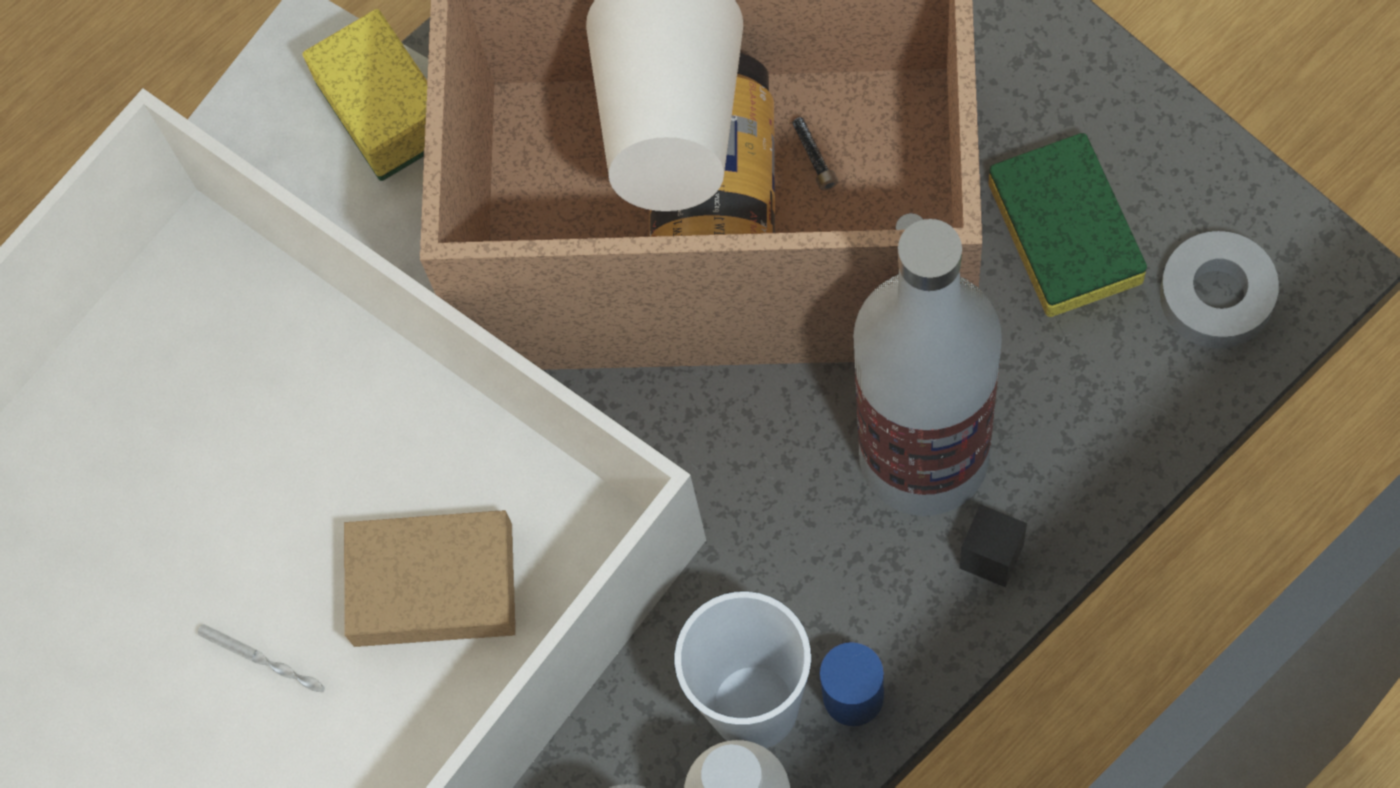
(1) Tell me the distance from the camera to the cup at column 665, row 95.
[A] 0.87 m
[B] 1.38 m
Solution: B
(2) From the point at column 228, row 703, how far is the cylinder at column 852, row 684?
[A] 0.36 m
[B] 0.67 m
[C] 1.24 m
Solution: A
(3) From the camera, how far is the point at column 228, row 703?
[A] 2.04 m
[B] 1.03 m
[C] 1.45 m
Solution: C
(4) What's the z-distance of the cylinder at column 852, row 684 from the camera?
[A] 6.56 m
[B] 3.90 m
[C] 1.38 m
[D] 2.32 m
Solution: C
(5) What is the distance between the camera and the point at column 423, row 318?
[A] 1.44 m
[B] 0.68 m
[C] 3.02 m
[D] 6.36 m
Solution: A
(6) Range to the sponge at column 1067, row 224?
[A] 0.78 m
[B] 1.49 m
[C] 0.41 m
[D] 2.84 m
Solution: B
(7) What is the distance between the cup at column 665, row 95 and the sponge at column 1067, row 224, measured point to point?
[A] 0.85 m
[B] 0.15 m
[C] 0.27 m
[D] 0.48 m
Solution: C
